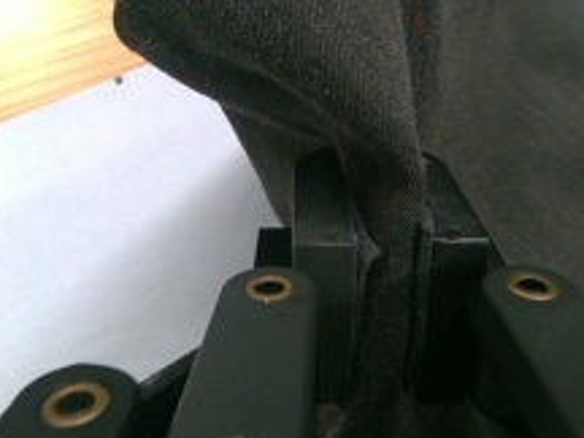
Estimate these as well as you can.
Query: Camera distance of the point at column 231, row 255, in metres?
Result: Estimated at 0.185 m.
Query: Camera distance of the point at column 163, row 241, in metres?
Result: Estimated at 0.182 m.
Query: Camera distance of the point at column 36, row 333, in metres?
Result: Estimated at 0.161 m.
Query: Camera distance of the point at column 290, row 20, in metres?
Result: Estimated at 0.082 m.
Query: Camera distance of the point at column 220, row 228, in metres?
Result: Estimated at 0.188 m.
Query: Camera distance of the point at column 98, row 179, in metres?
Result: Estimated at 0.186 m.
